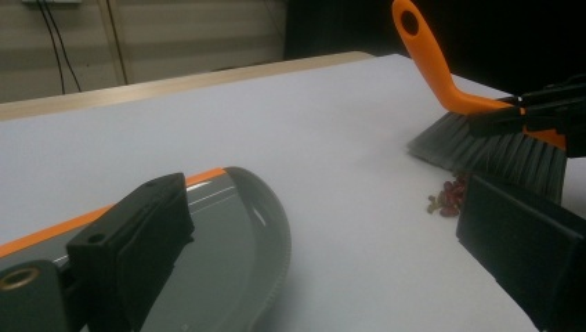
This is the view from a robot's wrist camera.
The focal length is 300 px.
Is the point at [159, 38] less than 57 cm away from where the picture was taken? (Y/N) N
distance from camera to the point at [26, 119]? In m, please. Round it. 0.30 m
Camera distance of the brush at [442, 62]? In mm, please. 270 mm
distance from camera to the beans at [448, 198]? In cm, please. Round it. 27 cm
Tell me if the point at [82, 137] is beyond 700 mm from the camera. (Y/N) N
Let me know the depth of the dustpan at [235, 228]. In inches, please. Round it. 9 in
